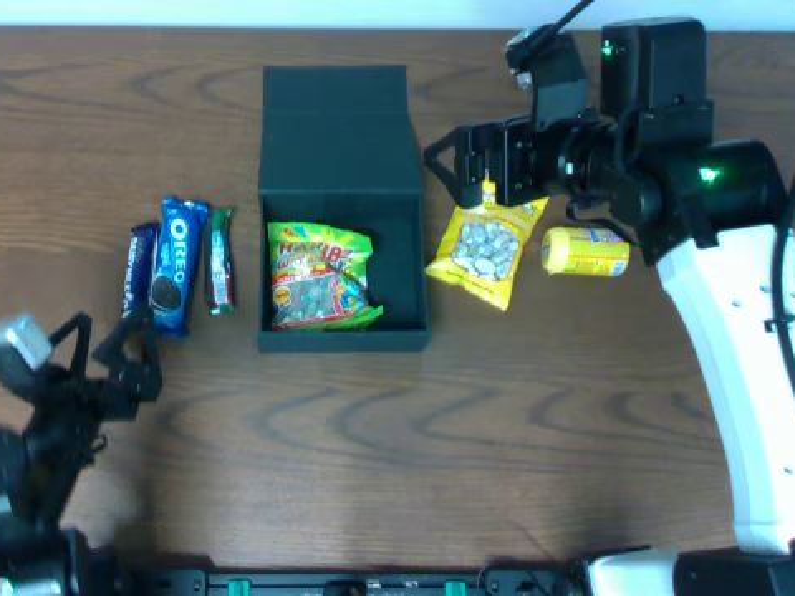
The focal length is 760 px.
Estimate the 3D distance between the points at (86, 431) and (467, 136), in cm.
39.3
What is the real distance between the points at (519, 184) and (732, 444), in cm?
24.7
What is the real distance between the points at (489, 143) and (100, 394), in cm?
37.3
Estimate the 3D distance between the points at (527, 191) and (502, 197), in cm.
2.4
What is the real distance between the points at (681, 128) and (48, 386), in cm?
52.0
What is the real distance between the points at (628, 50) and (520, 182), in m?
0.132
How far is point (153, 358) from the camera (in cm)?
66.3
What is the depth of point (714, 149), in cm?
45.3
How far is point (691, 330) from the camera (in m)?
0.461
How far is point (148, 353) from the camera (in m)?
0.665
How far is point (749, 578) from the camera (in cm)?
40.1
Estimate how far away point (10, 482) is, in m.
0.527
